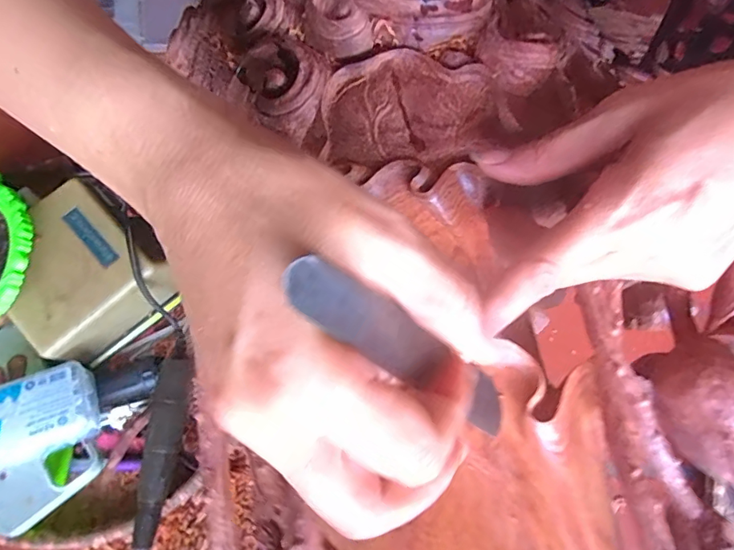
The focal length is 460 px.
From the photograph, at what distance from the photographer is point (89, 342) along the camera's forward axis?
1.235 feet

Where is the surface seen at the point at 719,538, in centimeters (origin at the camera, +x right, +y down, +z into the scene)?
(13.8, 10.4, 17.9)

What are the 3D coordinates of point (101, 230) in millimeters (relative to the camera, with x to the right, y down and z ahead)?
(-217, -36, 372)

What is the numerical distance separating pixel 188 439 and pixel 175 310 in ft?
0.39

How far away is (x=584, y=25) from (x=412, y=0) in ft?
0.37

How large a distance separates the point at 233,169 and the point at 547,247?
0.363ft

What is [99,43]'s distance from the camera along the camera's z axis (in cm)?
13.6

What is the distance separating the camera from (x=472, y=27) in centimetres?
25.0

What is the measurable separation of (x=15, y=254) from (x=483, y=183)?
13.20 inches

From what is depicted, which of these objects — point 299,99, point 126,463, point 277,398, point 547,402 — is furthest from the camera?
point 126,463

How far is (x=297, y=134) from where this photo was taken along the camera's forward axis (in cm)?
23.2

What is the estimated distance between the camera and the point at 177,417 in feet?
1.24

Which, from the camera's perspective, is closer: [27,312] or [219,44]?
[219,44]

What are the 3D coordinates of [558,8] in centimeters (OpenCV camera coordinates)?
(11.6, -16.2, 27.7)

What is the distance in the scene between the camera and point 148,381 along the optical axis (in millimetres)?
395

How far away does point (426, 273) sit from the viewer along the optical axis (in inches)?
5.24

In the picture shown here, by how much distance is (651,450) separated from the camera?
0.19 meters

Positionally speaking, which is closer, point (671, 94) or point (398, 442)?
point (398, 442)

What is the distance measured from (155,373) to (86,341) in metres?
0.06

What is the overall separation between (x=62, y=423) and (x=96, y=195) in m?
0.18

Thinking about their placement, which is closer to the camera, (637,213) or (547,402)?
(637,213)

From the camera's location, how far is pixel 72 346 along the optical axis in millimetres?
363

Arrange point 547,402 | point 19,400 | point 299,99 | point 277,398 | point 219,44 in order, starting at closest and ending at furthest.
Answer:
point 277,398 < point 547,402 < point 299,99 < point 219,44 < point 19,400
